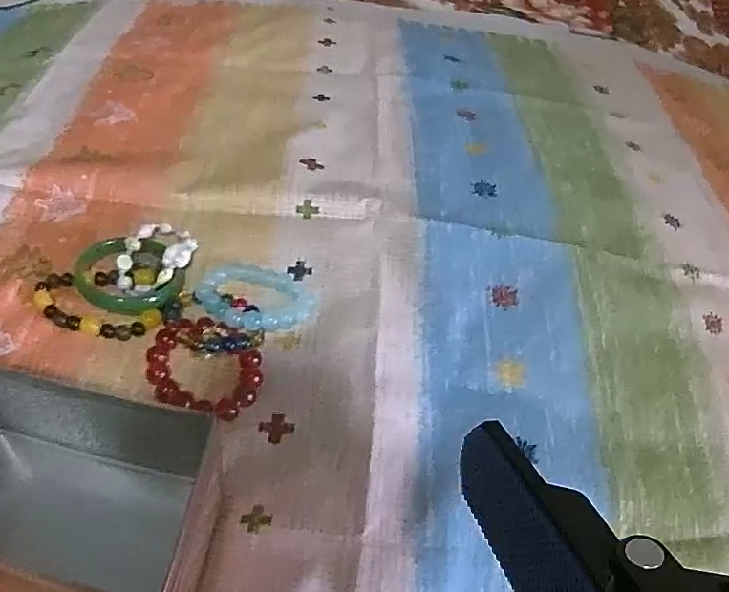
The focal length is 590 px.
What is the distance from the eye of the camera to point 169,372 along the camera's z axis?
327 millimetres

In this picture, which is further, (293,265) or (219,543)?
(293,265)

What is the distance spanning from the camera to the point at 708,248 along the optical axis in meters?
0.47

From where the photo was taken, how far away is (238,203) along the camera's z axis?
1.392ft

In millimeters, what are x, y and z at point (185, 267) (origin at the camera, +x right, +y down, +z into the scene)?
(-119, -19, 382)

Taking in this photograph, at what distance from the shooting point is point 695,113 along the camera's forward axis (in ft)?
2.14

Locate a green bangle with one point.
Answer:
(130,277)

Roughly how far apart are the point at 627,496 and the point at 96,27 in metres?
0.71

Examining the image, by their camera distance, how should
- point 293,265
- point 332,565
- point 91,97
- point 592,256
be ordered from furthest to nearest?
point 91,97
point 592,256
point 293,265
point 332,565

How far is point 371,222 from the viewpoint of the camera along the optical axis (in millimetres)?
424

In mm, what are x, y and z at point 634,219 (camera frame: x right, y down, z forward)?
(244, -64, 481)

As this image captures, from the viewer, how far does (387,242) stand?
0.41 m

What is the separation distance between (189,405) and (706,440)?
13.26 inches

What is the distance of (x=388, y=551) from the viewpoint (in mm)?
269

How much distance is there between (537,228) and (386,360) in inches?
7.20

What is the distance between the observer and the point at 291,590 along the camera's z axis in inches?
9.77

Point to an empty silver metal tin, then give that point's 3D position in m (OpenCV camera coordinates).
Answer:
[87, 506], at (-0.136, 0.110, 0.261)

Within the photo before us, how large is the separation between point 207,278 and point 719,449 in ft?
1.22

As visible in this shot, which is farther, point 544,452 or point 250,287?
point 250,287
